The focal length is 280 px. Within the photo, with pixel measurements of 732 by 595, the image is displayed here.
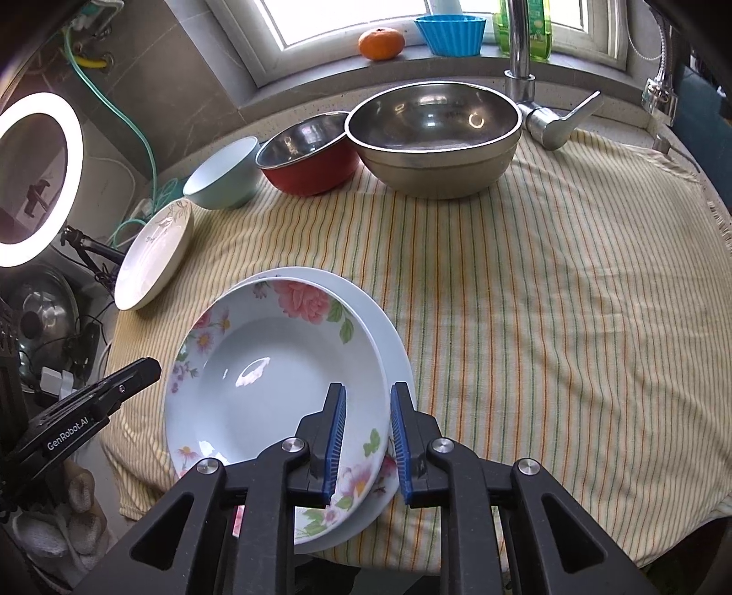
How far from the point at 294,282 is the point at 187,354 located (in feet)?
0.360

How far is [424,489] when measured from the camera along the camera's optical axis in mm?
65

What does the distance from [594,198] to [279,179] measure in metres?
0.300

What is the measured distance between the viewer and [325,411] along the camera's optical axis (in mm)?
98

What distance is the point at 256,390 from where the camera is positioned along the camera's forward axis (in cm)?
19.1

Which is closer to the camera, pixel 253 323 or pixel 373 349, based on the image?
pixel 373 349

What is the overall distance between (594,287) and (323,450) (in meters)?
0.210

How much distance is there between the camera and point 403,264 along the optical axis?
0.208 meters

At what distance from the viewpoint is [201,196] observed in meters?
0.252

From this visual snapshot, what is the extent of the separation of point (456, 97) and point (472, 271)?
0.571 feet

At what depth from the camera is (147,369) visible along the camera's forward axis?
15.4cm

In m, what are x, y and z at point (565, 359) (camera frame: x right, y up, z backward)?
(0.130, -0.027, -0.152)

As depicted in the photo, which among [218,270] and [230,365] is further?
[218,270]

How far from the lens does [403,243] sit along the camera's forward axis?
21.4 centimetres

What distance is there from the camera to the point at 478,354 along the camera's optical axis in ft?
0.566

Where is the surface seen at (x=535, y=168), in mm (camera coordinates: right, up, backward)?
(163, 145, -212)

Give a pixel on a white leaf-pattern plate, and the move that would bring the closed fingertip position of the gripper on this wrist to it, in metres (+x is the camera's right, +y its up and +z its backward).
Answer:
(153, 256), offset (-0.325, 0.129, -0.203)

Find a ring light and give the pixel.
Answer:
(39, 179)

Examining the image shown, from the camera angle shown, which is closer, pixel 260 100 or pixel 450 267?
pixel 450 267
